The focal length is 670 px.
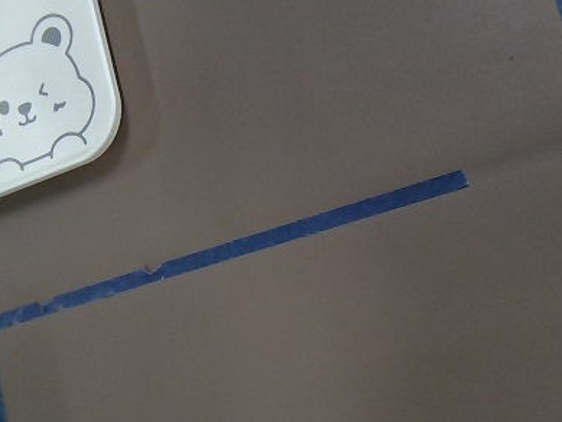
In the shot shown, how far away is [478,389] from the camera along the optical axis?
33.2cm

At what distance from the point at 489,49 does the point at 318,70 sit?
0.094 metres

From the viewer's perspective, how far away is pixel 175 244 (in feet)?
1.327

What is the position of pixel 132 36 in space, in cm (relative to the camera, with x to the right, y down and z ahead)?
(-9.1, -10.7, 42.6)

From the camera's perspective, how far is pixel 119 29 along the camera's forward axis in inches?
16.95

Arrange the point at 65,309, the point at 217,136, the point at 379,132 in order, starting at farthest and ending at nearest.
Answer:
the point at 65,309 > the point at 217,136 > the point at 379,132

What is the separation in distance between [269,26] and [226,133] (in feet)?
0.218

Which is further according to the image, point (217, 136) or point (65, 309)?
point (65, 309)

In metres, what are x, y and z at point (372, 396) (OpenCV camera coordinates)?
(0.049, 0.100, 0.353)

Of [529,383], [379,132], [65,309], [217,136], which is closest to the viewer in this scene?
[529,383]

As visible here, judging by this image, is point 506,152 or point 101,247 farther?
point 101,247

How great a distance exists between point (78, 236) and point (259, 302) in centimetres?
12.9

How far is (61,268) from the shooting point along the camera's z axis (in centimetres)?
43.4

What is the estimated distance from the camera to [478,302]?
0.335 meters

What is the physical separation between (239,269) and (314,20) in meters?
0.148

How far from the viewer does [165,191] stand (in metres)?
0.410

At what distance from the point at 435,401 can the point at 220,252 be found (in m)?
0.148

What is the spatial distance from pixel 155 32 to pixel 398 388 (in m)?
0.256

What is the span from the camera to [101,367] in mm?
418

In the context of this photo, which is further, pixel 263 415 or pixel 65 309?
pixel 65 309

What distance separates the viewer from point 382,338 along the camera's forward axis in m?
0.353

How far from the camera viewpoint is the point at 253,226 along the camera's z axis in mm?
386

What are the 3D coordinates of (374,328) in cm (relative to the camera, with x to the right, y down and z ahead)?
(5.0, 6.3, 35.5)
